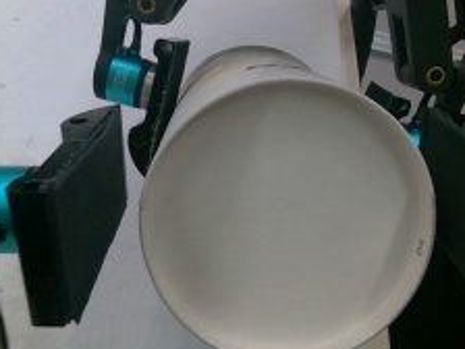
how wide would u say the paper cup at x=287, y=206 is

5.0 cm or so.

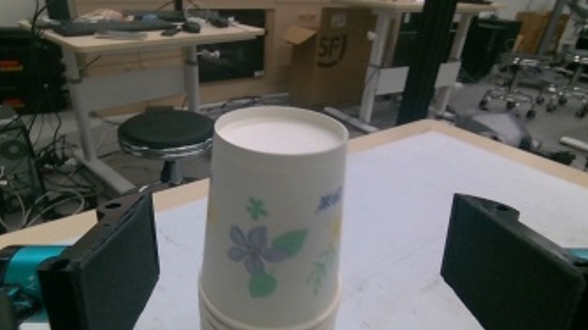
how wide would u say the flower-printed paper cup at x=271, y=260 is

5.5 cm or so.

